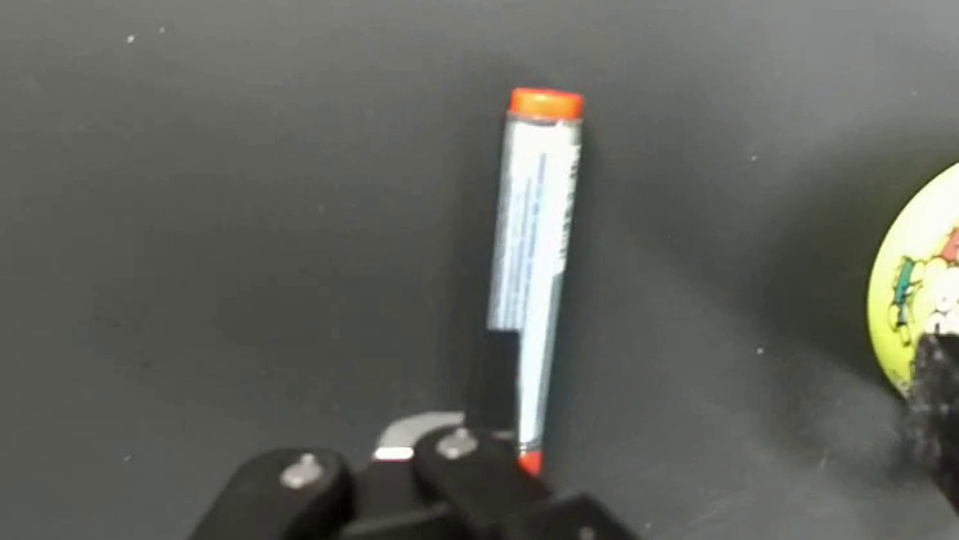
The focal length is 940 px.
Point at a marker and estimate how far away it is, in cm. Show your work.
Location: (541, 120)
Opposite edges: (491, 276), (561, 283)
Span in pixels = √((561 − 491)² + (283 − 276)²) = 70 px
Physical span ≈ 1.8 cm
Depth = focal length × physical span ÷ span in pixels = 940 × 1.8 ÷ 70 = 24.2 cm
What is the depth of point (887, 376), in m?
0.26
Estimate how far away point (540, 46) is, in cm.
23.8
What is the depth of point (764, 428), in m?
0.27
